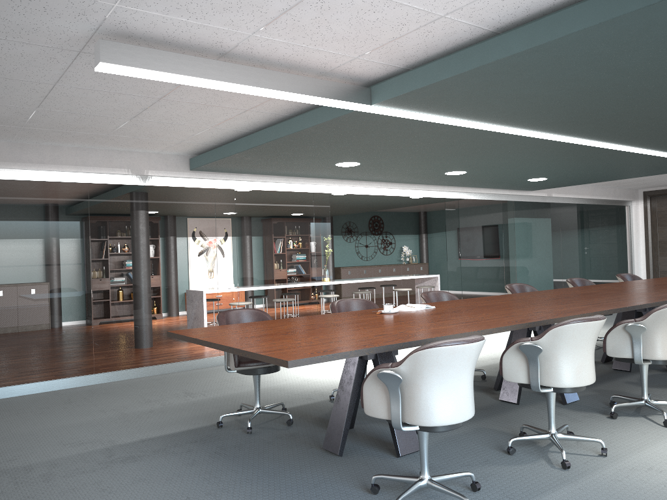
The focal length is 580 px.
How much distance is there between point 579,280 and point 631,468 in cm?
405

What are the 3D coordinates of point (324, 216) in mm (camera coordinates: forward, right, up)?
(6991, -106, 406)

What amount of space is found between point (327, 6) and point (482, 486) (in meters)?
2.31

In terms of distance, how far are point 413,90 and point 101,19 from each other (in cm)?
164

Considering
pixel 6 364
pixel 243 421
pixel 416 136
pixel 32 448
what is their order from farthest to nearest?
pixel 6 364
pixel 416 136
pixel 243 421
pixel 32 448

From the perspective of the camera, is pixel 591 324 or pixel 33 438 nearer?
pixel 591 324

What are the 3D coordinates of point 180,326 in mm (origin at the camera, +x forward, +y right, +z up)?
(5883, -1562, -780)

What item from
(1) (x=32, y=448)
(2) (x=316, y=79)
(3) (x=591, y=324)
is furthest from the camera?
(1) (x=32, y=448)

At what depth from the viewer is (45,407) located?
14.9 ft

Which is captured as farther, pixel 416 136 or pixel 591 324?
pixel 416 136

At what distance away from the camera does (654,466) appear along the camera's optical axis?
115 inches

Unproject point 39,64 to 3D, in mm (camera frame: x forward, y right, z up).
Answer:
(3065, -1560, 987)

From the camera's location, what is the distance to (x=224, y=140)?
523 cm

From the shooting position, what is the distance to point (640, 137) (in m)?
4.93

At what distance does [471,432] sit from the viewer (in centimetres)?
356

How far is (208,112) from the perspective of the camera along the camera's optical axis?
4.21 metres

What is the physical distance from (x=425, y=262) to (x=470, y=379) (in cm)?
1347

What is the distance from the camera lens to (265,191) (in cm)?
651

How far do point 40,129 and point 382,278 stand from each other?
6.23 metres

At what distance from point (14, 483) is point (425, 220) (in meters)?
13.6

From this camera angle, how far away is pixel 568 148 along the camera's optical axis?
5.32m

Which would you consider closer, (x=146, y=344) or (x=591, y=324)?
(x=591, y=324)

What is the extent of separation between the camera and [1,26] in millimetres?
2565
